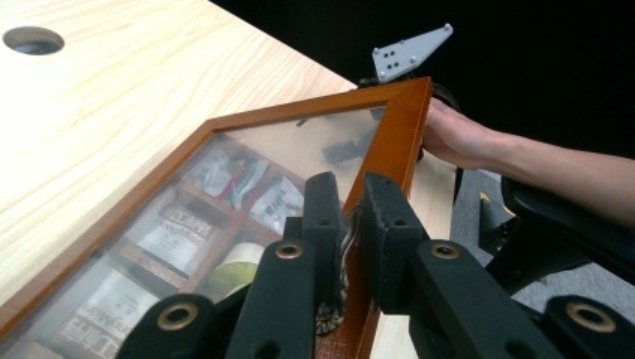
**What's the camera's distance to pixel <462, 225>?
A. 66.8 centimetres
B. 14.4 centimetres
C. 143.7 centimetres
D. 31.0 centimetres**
C

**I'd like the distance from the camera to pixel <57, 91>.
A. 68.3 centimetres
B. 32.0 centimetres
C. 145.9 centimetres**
B

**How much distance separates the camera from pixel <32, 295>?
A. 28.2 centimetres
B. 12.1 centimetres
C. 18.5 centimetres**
C

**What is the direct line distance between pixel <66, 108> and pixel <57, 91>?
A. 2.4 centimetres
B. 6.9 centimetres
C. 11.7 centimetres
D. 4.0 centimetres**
A

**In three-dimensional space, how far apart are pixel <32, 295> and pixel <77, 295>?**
2.1 centimetres.

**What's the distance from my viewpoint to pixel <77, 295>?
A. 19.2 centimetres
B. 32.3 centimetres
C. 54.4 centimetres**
A

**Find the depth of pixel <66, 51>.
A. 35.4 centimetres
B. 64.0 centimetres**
A

